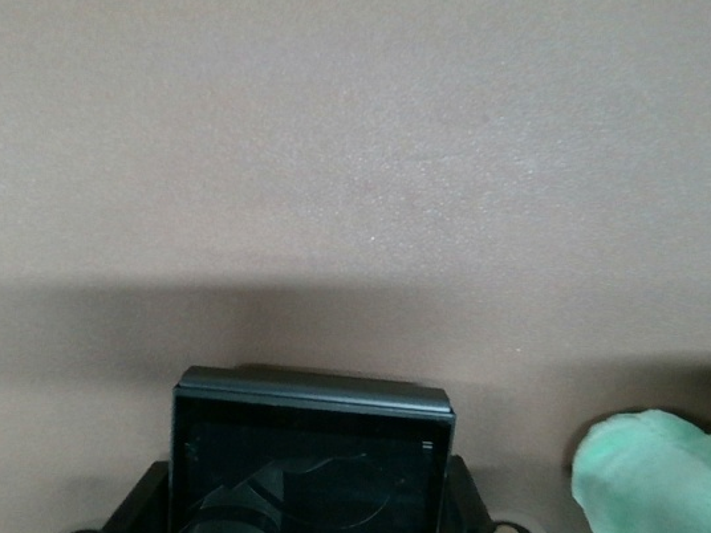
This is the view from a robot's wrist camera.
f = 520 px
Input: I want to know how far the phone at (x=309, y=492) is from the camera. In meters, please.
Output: I'd estimate 0.13 m.
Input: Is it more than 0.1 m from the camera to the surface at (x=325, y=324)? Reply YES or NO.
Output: YES
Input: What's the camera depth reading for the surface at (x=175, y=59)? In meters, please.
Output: It's 0.14 m away.
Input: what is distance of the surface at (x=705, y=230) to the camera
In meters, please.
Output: Roughly 0.15 m.
